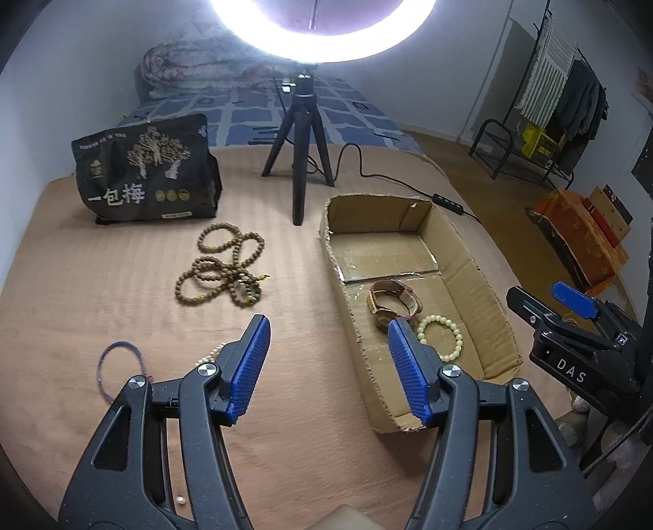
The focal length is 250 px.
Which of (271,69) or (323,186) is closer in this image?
(323,186)

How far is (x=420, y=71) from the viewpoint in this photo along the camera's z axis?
128.5cm

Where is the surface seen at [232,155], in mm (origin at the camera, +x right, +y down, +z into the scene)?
(-187, -199, 440)

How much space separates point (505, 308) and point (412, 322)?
18.7cm

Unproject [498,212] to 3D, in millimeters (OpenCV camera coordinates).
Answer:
(981, -257, 1182)

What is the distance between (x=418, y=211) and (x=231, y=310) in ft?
0.920

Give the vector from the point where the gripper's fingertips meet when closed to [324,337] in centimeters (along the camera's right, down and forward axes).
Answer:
(-0.3, 4.8, 12.1)

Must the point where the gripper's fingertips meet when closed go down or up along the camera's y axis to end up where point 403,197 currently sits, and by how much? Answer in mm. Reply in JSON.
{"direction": "up", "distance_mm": 116}

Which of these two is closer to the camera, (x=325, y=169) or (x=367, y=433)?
(x=367, y=433)

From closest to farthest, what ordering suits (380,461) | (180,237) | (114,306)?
(380,461) → (114,306) → (180,237)

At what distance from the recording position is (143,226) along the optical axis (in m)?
0.298

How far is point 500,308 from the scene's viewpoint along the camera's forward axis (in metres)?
0.235

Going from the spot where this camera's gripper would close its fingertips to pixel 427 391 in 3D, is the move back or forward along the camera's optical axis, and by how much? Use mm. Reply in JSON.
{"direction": "back", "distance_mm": 62}

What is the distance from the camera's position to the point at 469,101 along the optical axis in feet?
4.886

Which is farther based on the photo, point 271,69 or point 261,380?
point 271,69

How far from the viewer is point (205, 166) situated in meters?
0.273

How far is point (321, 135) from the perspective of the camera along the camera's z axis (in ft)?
1.119

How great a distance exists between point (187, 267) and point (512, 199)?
1.829 m

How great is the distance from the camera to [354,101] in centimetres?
89.0

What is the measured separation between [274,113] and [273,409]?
0.743 m

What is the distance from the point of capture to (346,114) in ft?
2.449

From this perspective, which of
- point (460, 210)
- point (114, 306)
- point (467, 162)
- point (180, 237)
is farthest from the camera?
point (467, 162)

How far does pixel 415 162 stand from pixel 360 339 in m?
0.511

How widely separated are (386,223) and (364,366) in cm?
22.0

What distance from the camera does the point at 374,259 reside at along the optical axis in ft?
1.049

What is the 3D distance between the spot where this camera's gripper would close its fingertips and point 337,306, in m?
0.149

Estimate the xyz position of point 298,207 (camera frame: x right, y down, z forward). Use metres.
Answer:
(-0.040, -0.071, 0.349)
